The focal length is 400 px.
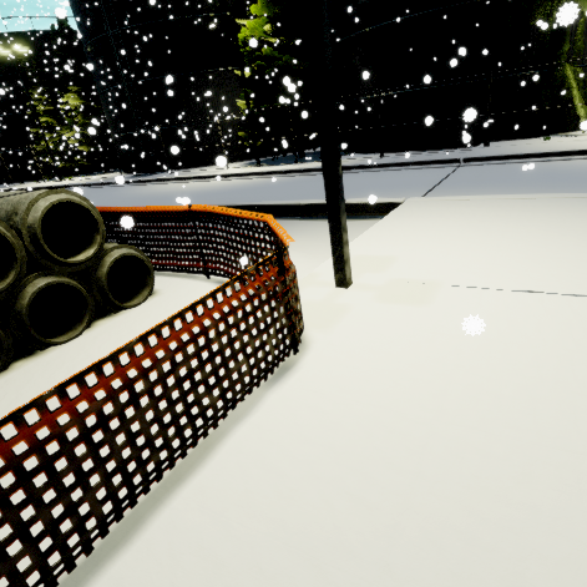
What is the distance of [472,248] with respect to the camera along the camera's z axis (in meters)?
6.04

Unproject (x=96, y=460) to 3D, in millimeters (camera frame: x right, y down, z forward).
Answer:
(-1089, 936, 2258)

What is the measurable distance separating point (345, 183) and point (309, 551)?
14.5 meters

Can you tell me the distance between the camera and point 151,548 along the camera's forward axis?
90.0 inches

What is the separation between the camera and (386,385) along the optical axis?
3301mm

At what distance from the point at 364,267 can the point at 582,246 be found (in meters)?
3.12

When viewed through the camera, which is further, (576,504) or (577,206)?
(577,206)

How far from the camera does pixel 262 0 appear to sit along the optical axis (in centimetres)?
2207

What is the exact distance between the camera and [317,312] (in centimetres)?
480

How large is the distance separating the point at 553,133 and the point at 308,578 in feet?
75.6

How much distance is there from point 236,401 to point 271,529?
122 centimetres

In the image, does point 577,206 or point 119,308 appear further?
point 577,206

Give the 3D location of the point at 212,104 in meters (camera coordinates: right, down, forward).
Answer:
(-5.62, -13.31, 29.18)

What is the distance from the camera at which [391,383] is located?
332 cm

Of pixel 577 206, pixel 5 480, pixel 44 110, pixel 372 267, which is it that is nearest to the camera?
pixel 5 480

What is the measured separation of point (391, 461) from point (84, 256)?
4911 millimetres

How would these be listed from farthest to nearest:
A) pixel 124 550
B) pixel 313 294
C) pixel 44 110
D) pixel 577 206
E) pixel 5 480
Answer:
1. pixel 44 110
2. pixel 577 206
3. pixel 313 294
4. pixel 5 480
5. pixel 124 550

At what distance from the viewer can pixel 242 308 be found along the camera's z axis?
10.5ft

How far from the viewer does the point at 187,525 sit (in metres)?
2.39

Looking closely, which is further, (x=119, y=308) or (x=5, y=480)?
(x=119, y=308)

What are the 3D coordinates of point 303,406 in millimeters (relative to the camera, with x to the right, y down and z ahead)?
(89, 935, 3229)

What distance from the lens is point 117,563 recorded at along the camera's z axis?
223 centimetres

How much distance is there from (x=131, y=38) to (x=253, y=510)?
33.3 m
